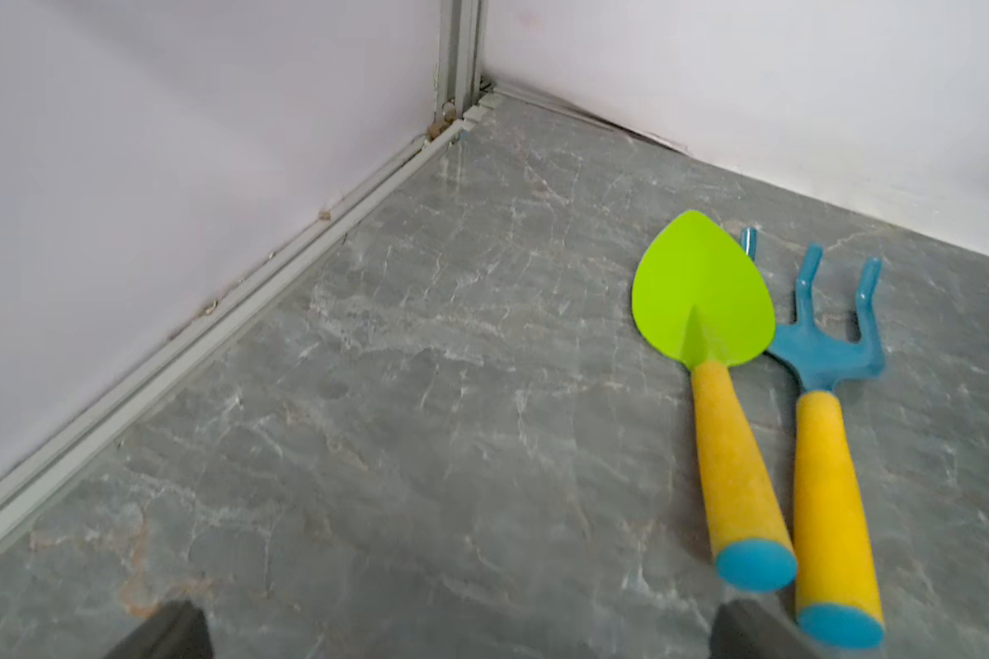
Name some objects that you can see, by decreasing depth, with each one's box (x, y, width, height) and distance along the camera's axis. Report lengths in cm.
- green garden trowel: [632, 211, 165, 380], 30.1 cm
- blue garden fork: [766, 244, 119, 404], 18.6 cm

